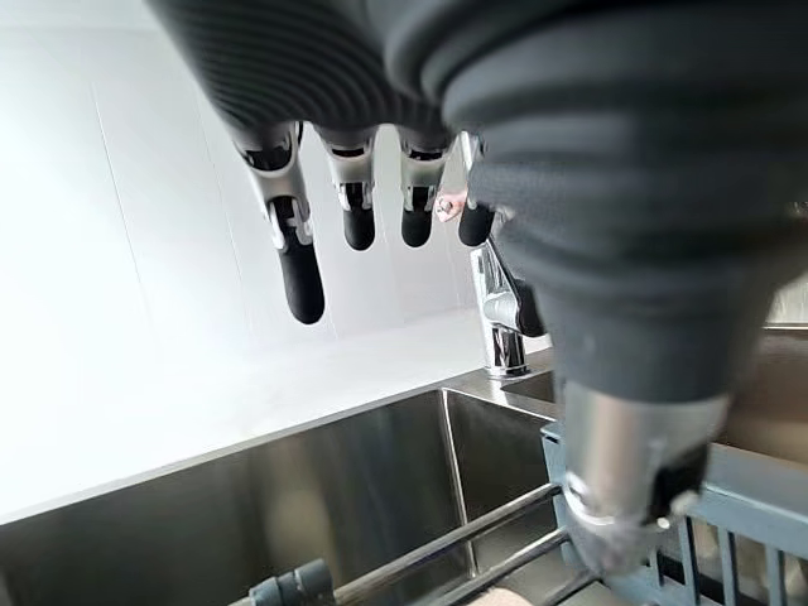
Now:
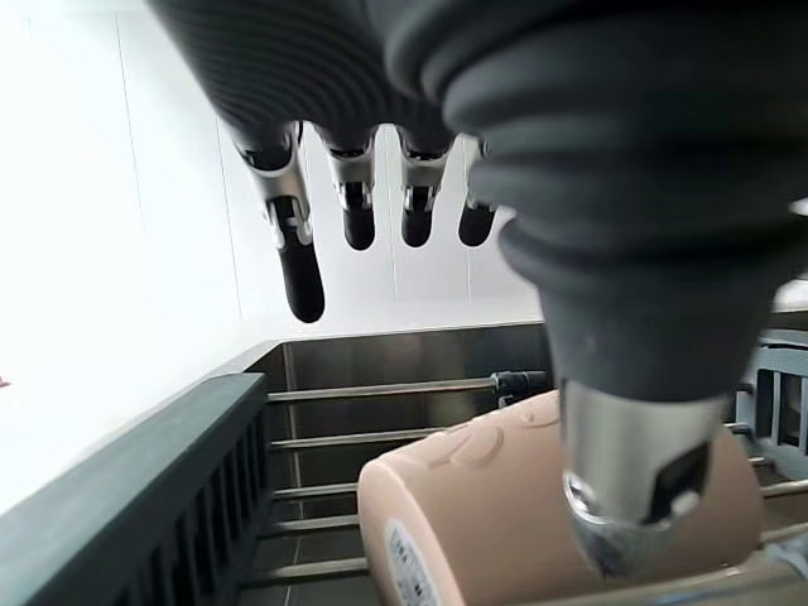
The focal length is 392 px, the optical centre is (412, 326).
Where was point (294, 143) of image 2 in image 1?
on the gripper
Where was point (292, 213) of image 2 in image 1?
on the gripper
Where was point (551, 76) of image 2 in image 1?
on the gripper
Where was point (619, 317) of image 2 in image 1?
on the gripper
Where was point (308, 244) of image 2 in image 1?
on the gripper
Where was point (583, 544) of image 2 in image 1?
on the gripper
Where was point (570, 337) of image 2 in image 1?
on the gripper
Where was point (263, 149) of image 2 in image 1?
on the gripper
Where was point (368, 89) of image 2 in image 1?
on the gripper
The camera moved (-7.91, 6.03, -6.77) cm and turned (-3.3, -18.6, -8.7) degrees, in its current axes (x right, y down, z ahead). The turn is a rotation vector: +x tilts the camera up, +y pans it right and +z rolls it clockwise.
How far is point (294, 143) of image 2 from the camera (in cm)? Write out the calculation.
Match in image 1: it moves with the camera, so can't triangulate
Depth ≈ 11.1 cm
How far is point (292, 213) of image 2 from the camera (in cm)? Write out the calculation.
Match in image 1: it moves with the camera, so can't triangulate
Depth ≈ 13.0 cm
